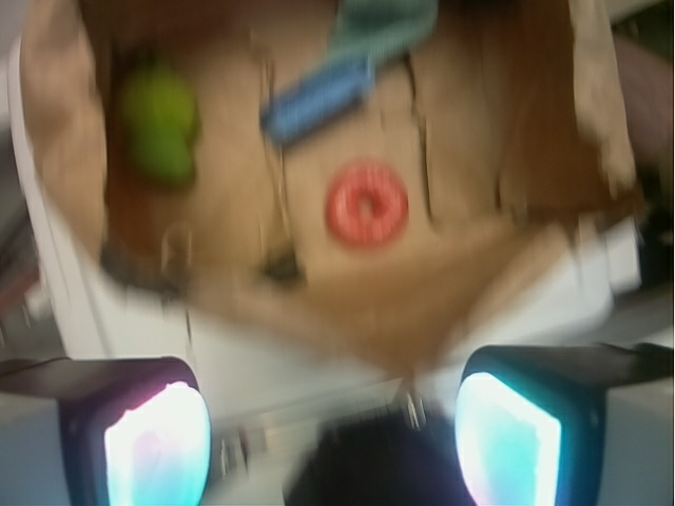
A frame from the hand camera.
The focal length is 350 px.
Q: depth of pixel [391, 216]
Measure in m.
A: 0.243 meters
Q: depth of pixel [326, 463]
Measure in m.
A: 0.232 meters
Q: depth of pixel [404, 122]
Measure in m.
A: 0.246 meters
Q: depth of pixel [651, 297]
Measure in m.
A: 0.250 meters
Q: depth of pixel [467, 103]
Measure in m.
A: 0.246 meters
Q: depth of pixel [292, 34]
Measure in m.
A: 0.234 meters
